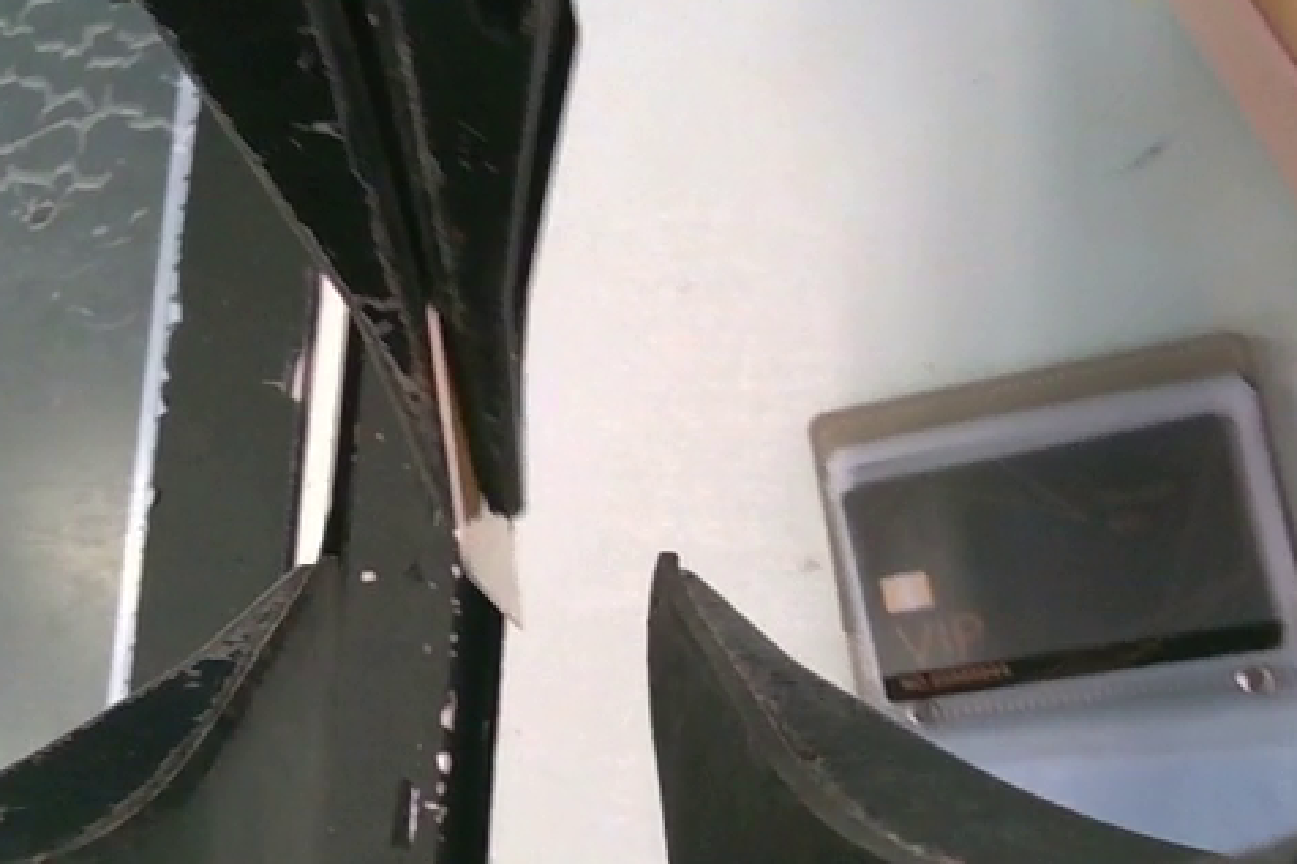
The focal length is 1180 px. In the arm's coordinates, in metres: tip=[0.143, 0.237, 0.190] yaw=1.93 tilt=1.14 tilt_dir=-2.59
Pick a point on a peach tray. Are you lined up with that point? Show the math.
Peach tray: pixel (1257, 80)
Going straight down, the gripper lands at: (762, 656)
Offset right in the image ≈ 0.123 m
Offset up in the image ≈ 0.123 m
Image right, in the arm's axes = (cos(yaw), sin(yaw)) = (cos(1.93), sin(1.93)) = (-0.352, 0.936)
Image up, in the arm's axes = (-sin(yaw), cos(yaw)) = (-0.936, -0.352)
Move = offset right × image right + offset up × image up = 0.123 × (-0.352, 0.936) + 0.123 × (-0.936, -0.352) = (-0.158, 0.072) m
New position = tip + move = (0.143, 0.237) + (-0.158, 0.072) = (-0.015, 0.309) m
Length of the move = √((-0.158)² + 0.072²) = 0.174 m
Lined up (within 0.02 m)? 0.174 ≥ 0.02, so no
